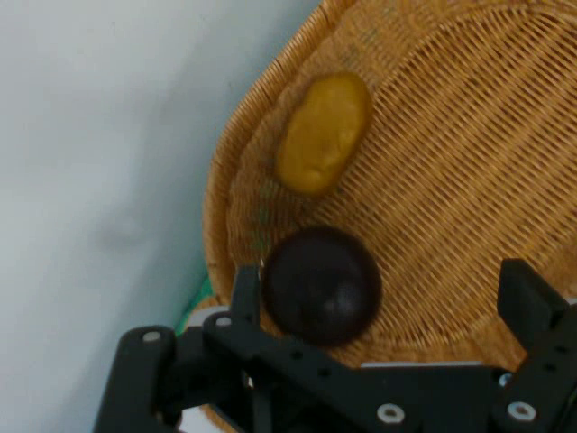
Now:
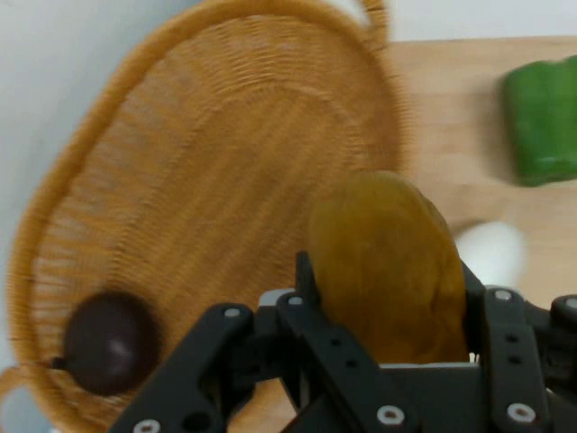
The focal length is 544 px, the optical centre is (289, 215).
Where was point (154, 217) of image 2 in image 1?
[358, 147]
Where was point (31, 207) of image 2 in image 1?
[241, 116]
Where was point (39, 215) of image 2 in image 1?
[246, 126]
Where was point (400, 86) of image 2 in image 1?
out of view
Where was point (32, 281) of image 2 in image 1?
[228, 202]
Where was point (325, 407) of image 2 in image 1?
on the gripper
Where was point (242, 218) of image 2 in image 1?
[472, 157]
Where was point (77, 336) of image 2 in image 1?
[294, 268]
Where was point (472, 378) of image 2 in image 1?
on the gripper
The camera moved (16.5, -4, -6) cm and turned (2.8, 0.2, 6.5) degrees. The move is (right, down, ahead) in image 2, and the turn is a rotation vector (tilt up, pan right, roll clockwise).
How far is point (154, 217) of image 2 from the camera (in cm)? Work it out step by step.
Match in image 1: (358, 147)
Lens distortion: small
Without the rotation = (358, 147) rotated by (-2.8, -0.2, -6.5) degrees = (349, 167)
Shift in x = 349 - 154 = 195 px
Pixels from centre = 349 - 289 = 60 px
Depth = (focal length * move right - pixels from centre * move ahead) / shift = (544 * 16.5 - 60 * (-6)) / 195 = (8976 - (-360)) / 195 = 9336 / 195 = 47.9 cm
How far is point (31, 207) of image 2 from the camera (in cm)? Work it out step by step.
Match in image 1: (241, 116)
Lens distortion: small
Without the rotation = (241, 116) rotated by (-2.8, -0.2, -6.5) degrees = (230, 149)
Shift in x = 230 - 31 = 199 px
Pixels from centre = 230 - 289 = -59 px
Depth = (focal length * move right - pixels from centre * move ahead) / shift = (544 * 16.5 - (-59) * (-6)) / 199 = (8976 - 354) / 199 = 8622 / 199 = 43.3 cm
